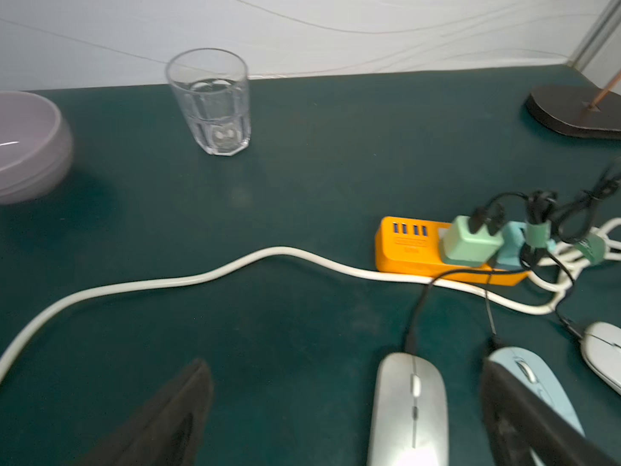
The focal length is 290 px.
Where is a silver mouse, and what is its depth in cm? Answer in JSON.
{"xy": [410, 412], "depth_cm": 21.9}
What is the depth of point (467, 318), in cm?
28.4
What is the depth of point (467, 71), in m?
0.558
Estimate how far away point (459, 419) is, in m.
0.239
